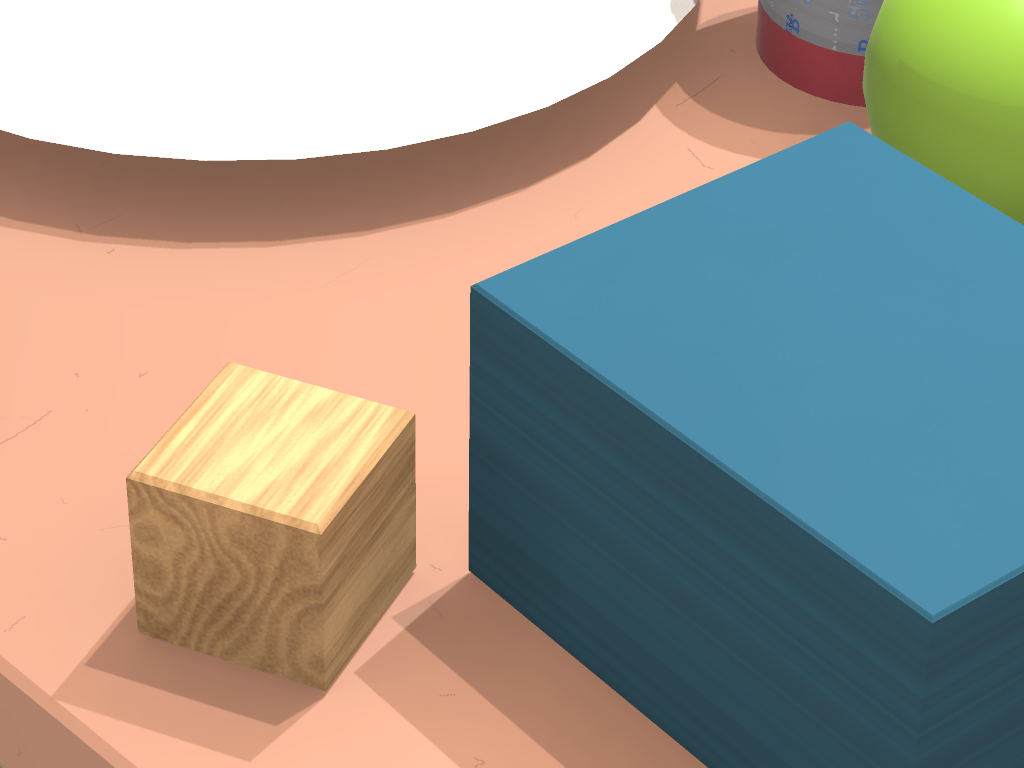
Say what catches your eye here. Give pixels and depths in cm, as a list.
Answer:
- cube (274, 524): 58.4 cm

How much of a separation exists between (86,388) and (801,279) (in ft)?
0.588

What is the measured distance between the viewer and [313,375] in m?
0.692

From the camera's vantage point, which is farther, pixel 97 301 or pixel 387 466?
pixel 97 301

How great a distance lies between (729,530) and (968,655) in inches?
2.02

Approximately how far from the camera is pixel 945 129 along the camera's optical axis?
70.1 centimetres

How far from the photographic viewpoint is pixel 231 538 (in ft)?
1.939

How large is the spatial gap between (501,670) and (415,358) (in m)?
0.109

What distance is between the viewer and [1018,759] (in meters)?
0.557

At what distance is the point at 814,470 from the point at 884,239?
7.8cm

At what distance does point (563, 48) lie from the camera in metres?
0.787

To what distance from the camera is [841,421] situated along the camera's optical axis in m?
0.558

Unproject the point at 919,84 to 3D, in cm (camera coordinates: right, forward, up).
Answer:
(9.4, 70.4, 6.9)

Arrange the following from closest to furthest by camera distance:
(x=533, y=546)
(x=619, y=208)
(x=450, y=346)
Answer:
1. (x=533, y=546)
2. (x=450, y=346)
3. (x=619, y=208)

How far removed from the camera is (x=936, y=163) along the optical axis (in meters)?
0.708

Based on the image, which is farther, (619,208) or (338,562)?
(619,208)

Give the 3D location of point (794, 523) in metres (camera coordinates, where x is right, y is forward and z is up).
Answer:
(0.050, 0.535, -0.025)

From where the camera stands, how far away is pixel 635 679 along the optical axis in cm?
59.8
